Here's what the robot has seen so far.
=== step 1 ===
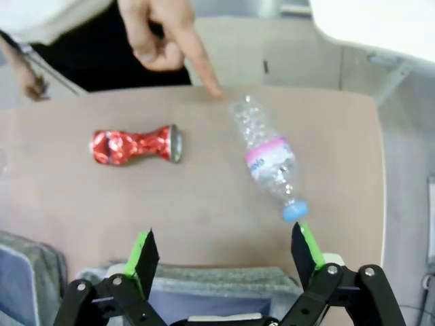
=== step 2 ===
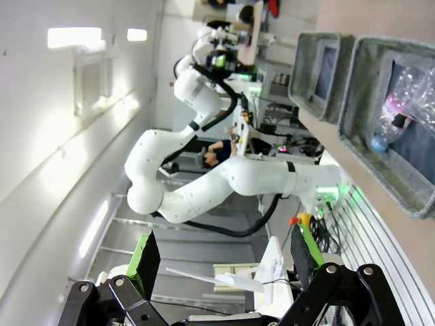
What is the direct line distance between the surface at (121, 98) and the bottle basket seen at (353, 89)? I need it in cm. It comes to 362.8 cm.
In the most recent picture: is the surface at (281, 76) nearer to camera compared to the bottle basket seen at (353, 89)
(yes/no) no
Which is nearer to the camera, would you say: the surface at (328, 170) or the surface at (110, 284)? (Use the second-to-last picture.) The surface at (110, 284), it seems.
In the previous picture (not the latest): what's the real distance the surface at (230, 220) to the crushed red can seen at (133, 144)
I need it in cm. ~16.5 cm
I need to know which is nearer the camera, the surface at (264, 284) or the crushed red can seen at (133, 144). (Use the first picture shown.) The surface at (264, 284), by the look of it.
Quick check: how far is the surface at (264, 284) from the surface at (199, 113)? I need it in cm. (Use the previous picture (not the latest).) My estimate is 25.3 cm.
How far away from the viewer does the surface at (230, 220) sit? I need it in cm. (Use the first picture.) It's about 32.5 cm away.
